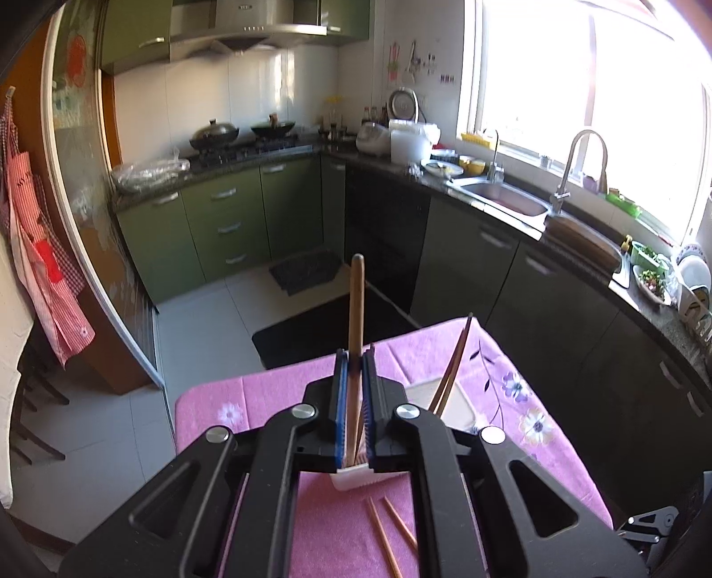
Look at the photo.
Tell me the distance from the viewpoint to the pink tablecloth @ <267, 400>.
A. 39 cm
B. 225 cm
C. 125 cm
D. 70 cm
A
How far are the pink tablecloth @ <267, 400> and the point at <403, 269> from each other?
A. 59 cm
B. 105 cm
B
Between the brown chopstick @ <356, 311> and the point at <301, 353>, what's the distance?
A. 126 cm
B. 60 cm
A
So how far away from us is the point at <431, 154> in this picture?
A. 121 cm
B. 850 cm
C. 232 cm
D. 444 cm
A
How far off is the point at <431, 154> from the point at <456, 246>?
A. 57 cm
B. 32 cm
A
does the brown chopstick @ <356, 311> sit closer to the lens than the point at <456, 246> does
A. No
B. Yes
B
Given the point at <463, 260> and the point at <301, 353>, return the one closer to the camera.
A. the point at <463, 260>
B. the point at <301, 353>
A
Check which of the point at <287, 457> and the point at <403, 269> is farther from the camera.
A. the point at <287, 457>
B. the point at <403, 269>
B
